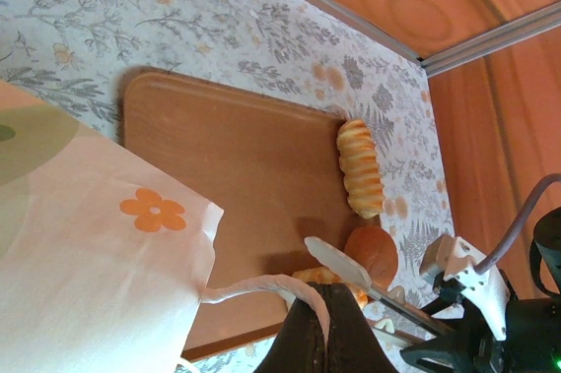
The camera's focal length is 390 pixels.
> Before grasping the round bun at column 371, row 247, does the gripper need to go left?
no
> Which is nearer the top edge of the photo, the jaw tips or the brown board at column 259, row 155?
the brown board at column 259, row 155
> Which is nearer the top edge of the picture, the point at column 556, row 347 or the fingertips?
the fingertips
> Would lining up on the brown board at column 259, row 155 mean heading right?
no
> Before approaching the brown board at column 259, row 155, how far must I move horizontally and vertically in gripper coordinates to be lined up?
72 millimeters left, 116 millimeters down
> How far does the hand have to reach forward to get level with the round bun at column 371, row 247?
344 millimeters
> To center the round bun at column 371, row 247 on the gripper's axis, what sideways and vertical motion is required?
68 millimeters right, 251 millimeters down
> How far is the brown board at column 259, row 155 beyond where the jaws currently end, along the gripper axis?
344 millimeters
